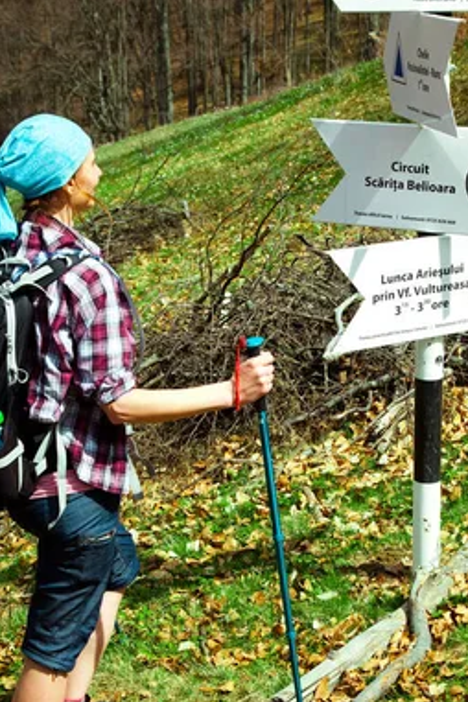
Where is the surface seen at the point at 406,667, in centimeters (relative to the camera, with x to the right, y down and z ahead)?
(68, 125, 377)

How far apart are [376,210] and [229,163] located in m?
16.0

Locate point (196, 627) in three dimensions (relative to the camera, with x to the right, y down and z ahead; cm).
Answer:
(-18, 129, 450)

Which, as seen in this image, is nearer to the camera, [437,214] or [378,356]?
[437,214]

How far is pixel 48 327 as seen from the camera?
2.81 m

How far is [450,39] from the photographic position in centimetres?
311

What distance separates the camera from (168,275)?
11432 millimetres

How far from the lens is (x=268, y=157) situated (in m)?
17.9

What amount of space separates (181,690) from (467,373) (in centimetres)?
307

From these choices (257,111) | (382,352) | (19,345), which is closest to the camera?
(19,345)

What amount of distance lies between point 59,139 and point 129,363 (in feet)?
2.31

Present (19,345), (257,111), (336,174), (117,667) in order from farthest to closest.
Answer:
(257,111) → (336,174) → (117,667) → (19,345)

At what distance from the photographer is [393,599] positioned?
432 centimetres

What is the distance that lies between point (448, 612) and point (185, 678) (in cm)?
117

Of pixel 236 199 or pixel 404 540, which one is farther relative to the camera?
pixel 236 199

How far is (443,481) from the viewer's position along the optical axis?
5291 mm

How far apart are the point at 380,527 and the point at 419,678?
1320mm

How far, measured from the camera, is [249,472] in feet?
19.6

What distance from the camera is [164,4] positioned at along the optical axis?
44.6 metres

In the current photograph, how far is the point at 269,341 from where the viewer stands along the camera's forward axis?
259 inches

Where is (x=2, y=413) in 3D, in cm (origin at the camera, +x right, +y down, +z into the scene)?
(-68, 18, 282)

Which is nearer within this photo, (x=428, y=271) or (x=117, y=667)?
(x=428, y=271)

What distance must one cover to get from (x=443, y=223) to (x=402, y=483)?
7.48 feet
